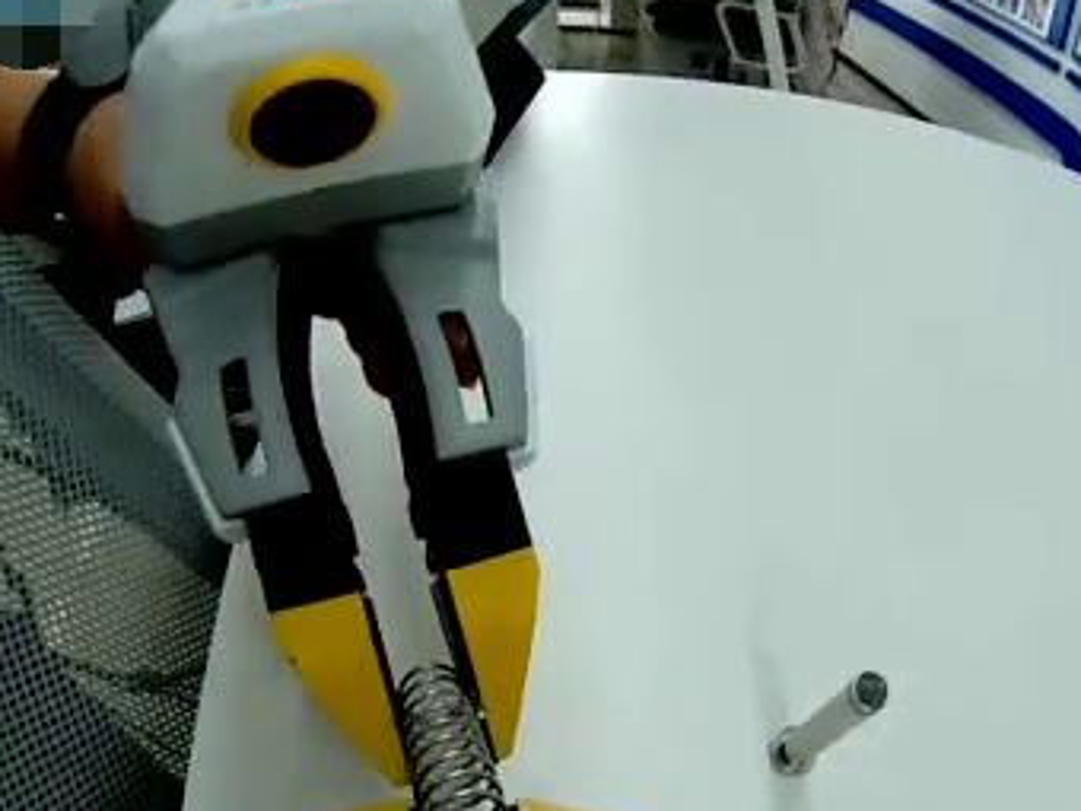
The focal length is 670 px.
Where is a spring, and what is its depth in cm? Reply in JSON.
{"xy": [459, 793], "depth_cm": 12.2}
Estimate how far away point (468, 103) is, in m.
0.113
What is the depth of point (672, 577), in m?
0.234
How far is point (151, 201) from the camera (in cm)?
11.1
